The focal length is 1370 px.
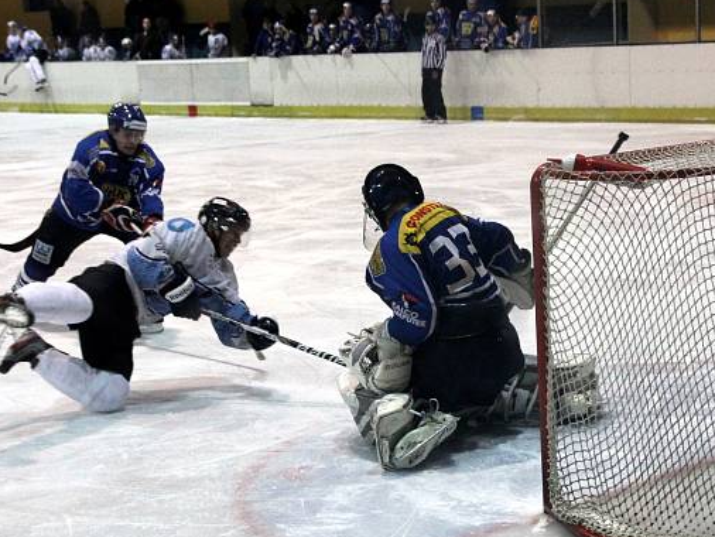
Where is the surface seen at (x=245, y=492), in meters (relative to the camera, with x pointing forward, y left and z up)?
(4.21, 0.35, -0.69)

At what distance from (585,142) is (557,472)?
11229 millimetres

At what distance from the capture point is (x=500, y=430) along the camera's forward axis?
183 inches

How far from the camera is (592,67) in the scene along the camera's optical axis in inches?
711

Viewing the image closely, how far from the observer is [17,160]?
16497 mm

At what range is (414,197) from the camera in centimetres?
439

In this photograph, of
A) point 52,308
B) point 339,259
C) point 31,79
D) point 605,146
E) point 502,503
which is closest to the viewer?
point 502,503

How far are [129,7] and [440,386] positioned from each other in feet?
79.8

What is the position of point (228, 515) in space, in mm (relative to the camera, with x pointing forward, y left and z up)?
(4003, 378, -722)

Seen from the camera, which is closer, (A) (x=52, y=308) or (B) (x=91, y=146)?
(A) (x=52, y=308)

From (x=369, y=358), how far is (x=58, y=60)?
24.2 meters

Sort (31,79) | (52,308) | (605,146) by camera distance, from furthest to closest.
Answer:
(31,79), (605,146), (52,308)

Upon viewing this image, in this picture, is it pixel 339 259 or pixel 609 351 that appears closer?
pixel 609 351

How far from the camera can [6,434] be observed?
5079mm

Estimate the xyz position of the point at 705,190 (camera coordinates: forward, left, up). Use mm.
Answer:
(3756, -963, 217)

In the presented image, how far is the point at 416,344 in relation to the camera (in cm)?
429

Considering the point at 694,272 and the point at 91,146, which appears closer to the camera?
the point at 694,272

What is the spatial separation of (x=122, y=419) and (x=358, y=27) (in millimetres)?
16751

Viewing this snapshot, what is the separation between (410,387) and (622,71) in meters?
14.0

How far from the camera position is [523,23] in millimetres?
18981

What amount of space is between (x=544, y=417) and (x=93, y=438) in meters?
1.86

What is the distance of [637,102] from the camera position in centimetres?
1754

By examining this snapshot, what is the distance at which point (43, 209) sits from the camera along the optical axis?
38.8 ft
